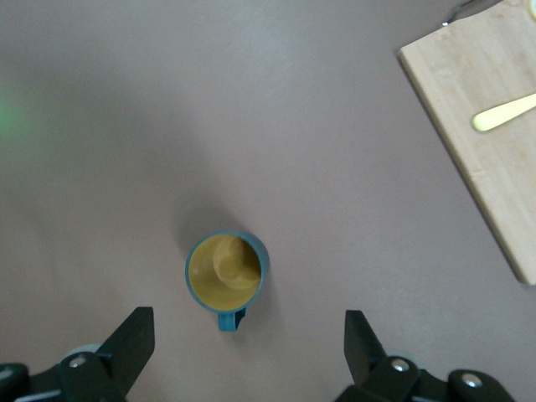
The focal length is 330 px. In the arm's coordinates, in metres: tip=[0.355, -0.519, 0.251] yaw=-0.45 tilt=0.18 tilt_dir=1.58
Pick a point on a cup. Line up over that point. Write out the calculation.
Cup: pixel (228, 264)
Spot straight below the gripper: (279, 266)
Gap right in the picture ≈ -0.067 m
Gap up in the picture ≈ 0.004 m
Picture right, in the arm's axes = (cos(yaw), sin(yaw)) = (cos(-0.45), sin(-0.45)) = (0.900, -0.435)
Picture up, in the arm's axes = (-sin(yaw), cos(yaw)) = (0.435, 0.900)
Move = gap right × picture right + gap up × picture up = -0.067 × (0.900, -0.435) + 0.004 × (0.435, 0.900) = (-0.059, 0.033) m
New position = tip + move = (0.355, -0.519) + (-0.059, 0.033) = (0.296, -0.486) m
Length of the move = √((-0.059)² + 0.033²) = 0.068 m
Lined up to begin with (within 0.02 m)? 0.068 ≥ 0.02, so no
